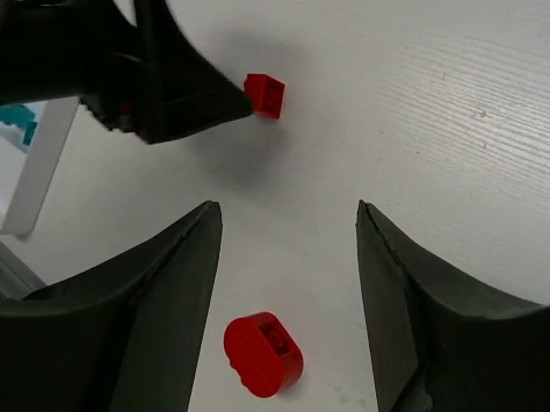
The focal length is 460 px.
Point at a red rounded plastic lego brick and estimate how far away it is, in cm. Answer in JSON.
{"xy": [267, 361], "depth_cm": 34.0}
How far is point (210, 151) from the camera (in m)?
0.434
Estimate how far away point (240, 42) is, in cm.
43.4
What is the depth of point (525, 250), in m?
0.295
